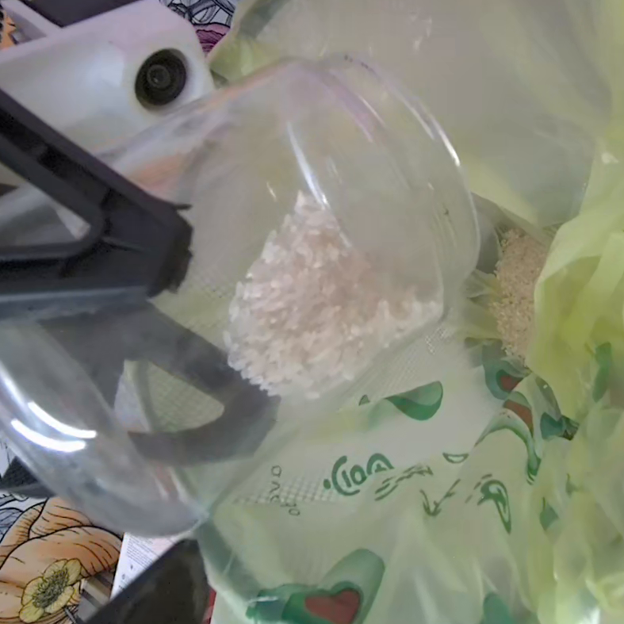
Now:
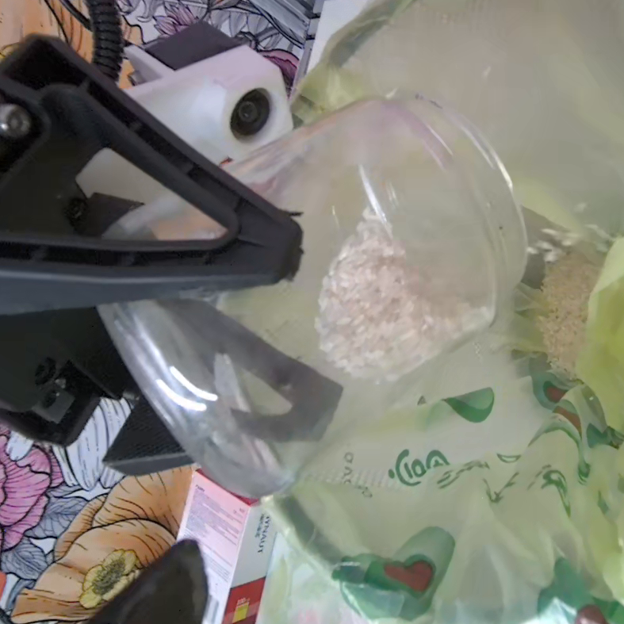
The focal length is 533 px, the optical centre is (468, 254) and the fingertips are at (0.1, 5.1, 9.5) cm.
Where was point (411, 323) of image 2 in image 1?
[334, 334]
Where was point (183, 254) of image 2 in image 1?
[29, 264]
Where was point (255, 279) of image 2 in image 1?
[127, 293]
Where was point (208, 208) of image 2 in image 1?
[69, 201]
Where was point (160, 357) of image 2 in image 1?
[15, 390]
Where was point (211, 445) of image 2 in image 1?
[93, 491]
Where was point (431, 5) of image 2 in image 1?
out of view
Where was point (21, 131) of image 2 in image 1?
out of view
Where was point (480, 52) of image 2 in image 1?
[409, 19]
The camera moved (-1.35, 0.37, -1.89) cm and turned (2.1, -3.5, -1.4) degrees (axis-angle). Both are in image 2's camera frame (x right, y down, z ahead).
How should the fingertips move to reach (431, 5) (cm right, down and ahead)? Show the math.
In image 1: out of view, so can't triangulate
Estimated depth ≈ 22.0 cm
Right of the camera ≈ -1.5 cm
Down from the camera ≈ -9.6 cm
Offset = (right, down, depth) − fingertips = (-1.5, -9.6, 22.0) − (0.1, 5.1, 9.5) = (-1.6, -14.7, 12.5) cm
Between the fingers? no
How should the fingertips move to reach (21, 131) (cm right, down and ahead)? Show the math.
In image 1: out of view, so can't triangulate
Estimated depth ≈ 12.3 cm
Right of the camera ≈ -10.4 cm
Down from the camera ≈ -2.7 cm
Offset = (right, down, depth) − fingertips = (-10.4, -2.7, 12.3) − (0.1, 5.1, 9.5) = (-10.5, -7.8, 2.8) cm
Between the fingers? no
